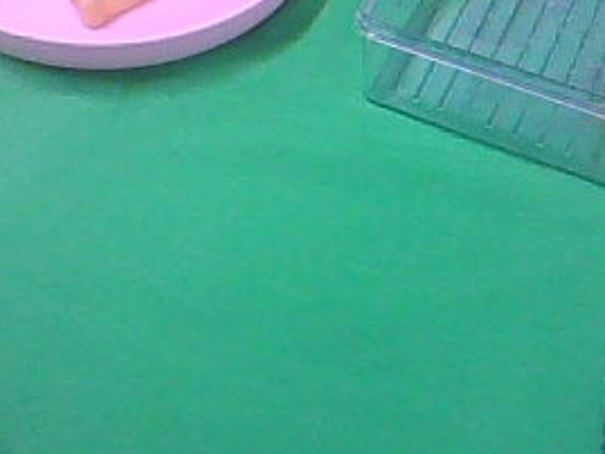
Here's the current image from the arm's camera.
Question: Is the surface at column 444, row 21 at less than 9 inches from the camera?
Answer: no

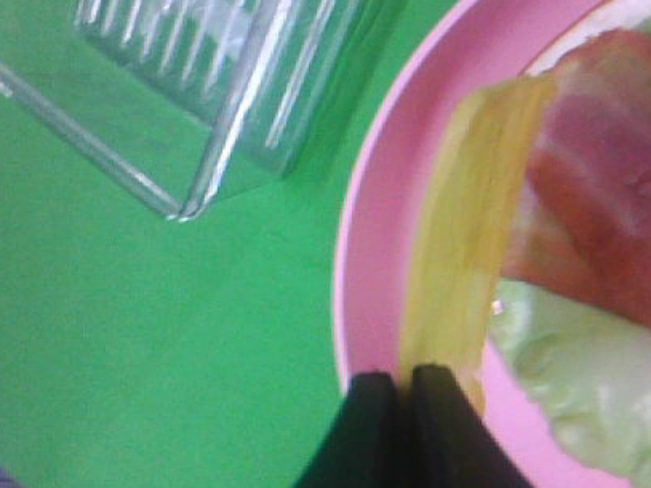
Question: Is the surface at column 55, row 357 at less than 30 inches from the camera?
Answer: yes

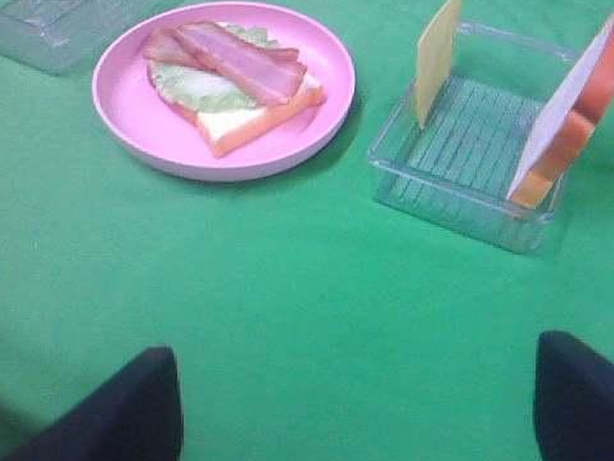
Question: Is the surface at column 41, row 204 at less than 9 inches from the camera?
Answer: no

